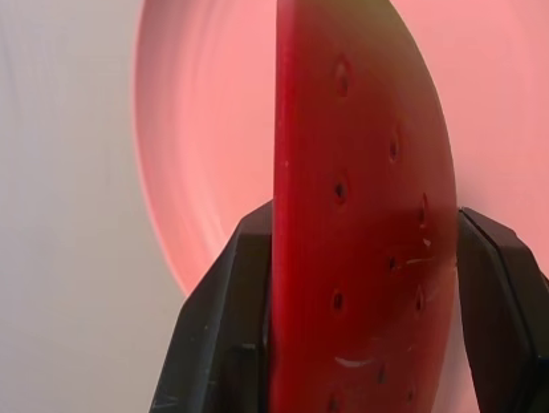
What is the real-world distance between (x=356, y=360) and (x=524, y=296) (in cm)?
3.2

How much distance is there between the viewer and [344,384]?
9.2 centimetres

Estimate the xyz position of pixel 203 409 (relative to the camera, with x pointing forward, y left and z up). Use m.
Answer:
(0.076, 0.010, -0.029)

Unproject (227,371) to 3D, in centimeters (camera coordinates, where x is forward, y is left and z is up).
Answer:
(8.3, 0.7, -2.5)

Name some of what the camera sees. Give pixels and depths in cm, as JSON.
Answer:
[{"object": "red watermelon wedge", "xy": [353, 231], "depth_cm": 8.9}]

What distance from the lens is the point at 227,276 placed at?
98 millimetres

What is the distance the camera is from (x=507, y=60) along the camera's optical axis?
0.129 meters

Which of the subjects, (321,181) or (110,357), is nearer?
(321,181)

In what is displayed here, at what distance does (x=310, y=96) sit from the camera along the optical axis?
7.9 centimetres

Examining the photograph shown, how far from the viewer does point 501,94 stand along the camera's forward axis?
0.131 metres

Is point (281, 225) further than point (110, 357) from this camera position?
No

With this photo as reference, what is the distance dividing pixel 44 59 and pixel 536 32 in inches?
11.02

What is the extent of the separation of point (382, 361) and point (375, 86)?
0.168ft

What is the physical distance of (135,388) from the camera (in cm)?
29.9

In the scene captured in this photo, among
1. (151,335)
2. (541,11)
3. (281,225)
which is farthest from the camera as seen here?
(151,335)

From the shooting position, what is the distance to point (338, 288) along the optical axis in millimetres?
88

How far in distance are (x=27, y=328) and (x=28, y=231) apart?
0.073m

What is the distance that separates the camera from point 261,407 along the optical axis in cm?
8.5
